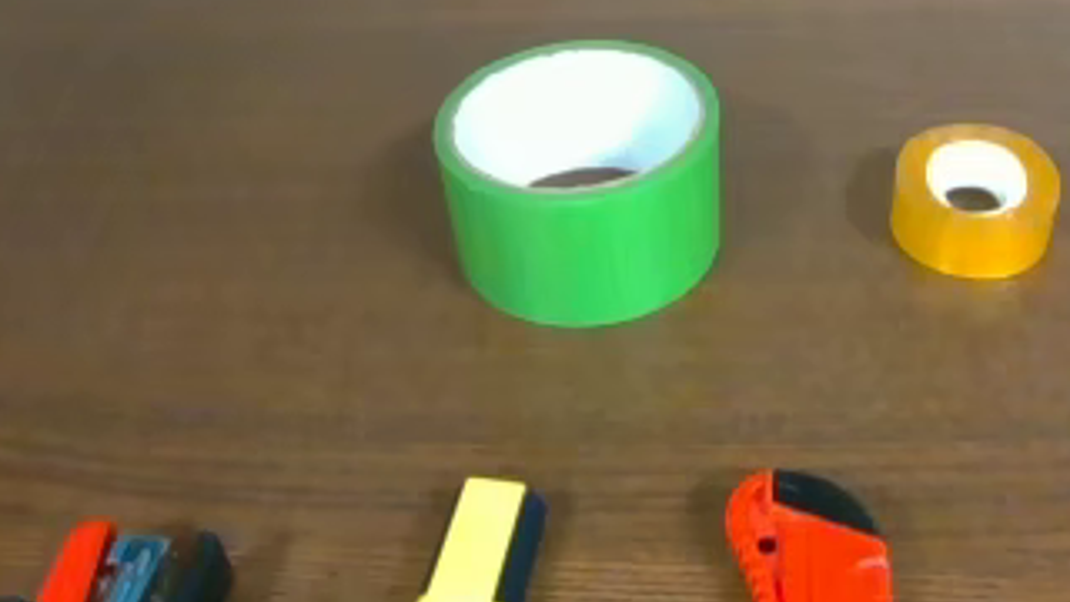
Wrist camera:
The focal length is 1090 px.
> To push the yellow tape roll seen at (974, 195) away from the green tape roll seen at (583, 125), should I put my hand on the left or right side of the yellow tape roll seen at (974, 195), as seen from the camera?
left
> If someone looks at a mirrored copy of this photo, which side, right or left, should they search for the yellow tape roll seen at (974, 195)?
left
